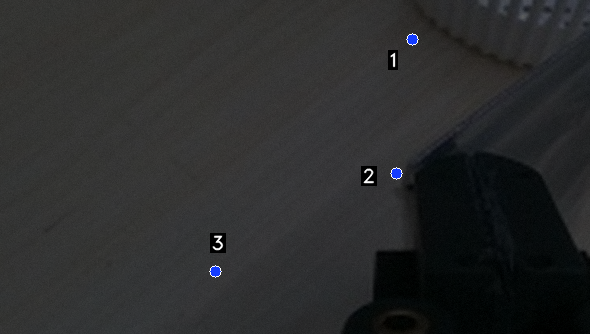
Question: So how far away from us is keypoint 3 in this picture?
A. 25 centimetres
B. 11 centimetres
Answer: A. 25 centimetres

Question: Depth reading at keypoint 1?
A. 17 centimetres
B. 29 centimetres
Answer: B. 29 centimetres

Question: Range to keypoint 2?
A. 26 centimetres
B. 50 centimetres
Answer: A. 26 centimetres

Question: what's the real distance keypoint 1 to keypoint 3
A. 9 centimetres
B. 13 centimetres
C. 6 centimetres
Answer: B. 13 centimetres

